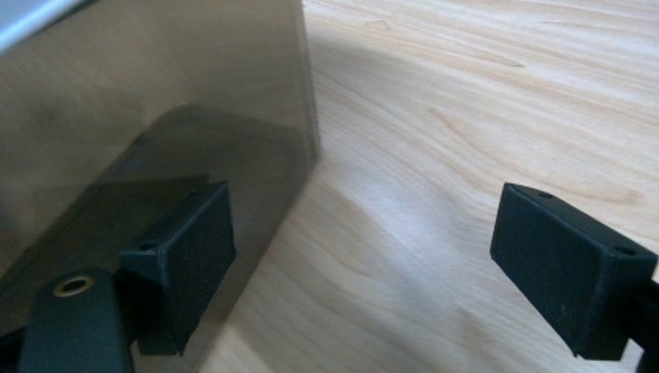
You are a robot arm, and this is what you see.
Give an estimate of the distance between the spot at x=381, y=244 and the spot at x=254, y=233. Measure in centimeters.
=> 6.0
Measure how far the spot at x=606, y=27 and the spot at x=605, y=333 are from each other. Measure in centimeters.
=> 21.8
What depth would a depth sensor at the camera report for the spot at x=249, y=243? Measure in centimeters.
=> 15.7
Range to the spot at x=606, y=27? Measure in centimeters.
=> 20.4
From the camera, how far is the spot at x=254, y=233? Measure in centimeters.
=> 16.0
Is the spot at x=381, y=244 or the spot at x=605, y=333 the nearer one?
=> spot at x=605, y=333
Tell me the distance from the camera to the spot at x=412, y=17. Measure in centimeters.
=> 24.4
